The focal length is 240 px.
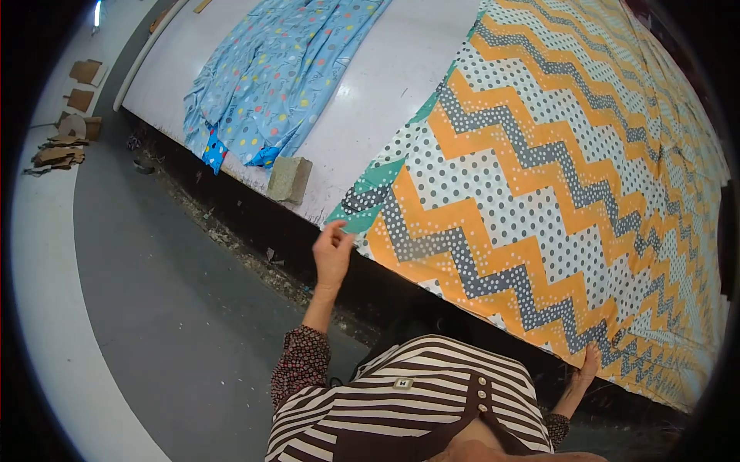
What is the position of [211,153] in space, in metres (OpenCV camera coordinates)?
(-0.541, -0.287, 0.606)

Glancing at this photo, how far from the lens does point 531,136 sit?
387mm

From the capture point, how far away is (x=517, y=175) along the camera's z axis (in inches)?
15.76

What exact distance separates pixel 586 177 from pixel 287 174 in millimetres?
679

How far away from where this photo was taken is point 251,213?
1460 millimetres

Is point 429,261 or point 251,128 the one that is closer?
point 429,261

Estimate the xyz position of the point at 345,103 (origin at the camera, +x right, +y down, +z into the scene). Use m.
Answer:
(-0.072, -0.330, 0.498)

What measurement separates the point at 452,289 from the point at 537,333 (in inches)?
9.17

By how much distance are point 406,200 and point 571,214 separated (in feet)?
1.201

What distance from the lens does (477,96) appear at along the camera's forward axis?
0.407m

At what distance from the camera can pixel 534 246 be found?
1.308 feet

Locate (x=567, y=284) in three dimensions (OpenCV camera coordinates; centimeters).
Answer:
(41.6, 9.5, 38.2)

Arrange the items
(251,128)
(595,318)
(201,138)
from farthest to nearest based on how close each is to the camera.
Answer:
(201,138)
(251,128)
(595,318)

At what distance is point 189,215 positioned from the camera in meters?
1.533

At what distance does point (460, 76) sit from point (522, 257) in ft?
1.368

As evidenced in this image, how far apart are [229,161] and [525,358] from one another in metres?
1.730

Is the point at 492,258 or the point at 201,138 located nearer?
the point at 492,258

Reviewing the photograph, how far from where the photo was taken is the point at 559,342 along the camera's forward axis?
378 mm

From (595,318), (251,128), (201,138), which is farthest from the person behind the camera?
(201,138)

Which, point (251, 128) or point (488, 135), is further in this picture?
point (251, 128)

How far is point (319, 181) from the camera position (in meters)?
0.522

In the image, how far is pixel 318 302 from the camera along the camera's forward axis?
1.341ft

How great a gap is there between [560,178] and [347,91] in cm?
52.9
